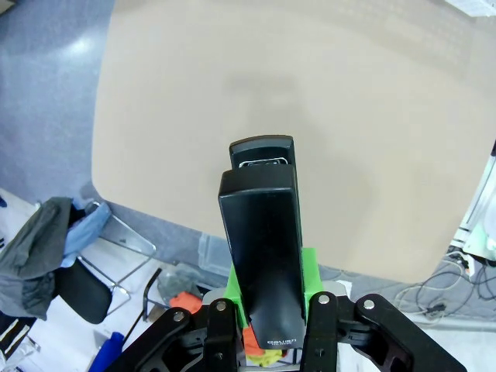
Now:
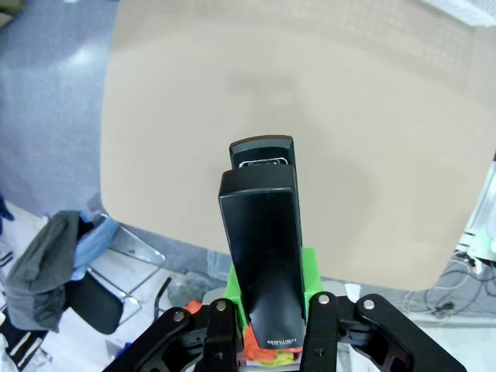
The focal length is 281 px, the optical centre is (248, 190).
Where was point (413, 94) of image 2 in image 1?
[412, 80]
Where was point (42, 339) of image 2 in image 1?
[29, 326]
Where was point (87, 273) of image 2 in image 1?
[77, 260]
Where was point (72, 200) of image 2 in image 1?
[65, 187]
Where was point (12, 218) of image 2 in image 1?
[5, 205]
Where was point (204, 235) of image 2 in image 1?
[195, 217]
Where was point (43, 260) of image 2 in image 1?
[33, 246]
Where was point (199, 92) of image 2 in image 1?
[196, 70]
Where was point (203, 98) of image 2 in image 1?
[199, 76]
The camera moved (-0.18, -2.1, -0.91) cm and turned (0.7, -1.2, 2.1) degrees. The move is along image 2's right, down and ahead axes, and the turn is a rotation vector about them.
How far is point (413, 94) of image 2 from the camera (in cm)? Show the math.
Same point in image 1: (412, 80)
Lens distortion: too large to triangulate
Estimated depth ≈ 30.5 cm
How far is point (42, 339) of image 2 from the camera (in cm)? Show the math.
Same point in image 1: (29, 326)
Lens distortion: too large to triangulate
Estimated depth ≈ 133.0 cm
